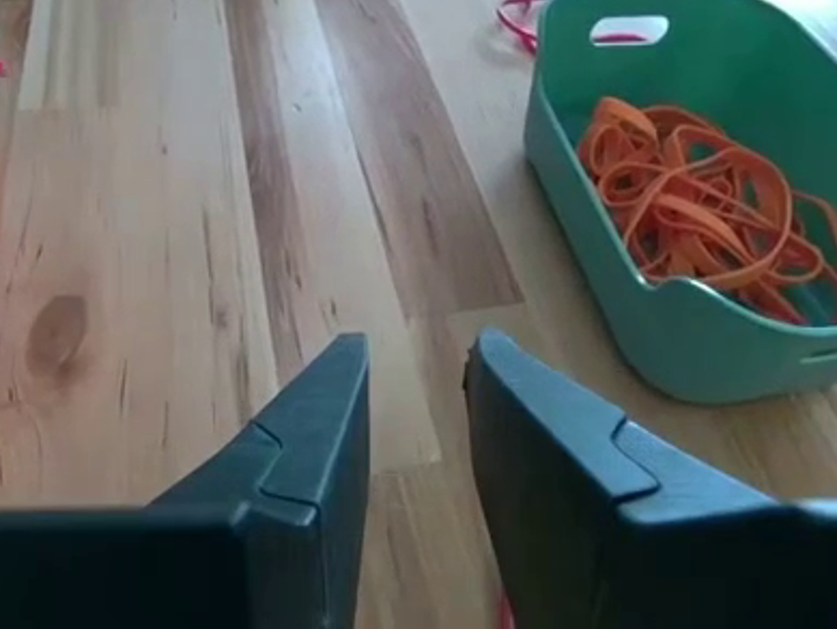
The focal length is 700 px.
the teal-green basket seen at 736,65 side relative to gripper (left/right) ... right
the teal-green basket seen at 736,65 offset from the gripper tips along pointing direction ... 192 mm
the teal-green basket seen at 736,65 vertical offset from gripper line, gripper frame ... 24 mm up
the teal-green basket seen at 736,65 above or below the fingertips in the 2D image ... above
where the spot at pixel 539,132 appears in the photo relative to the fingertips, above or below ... above
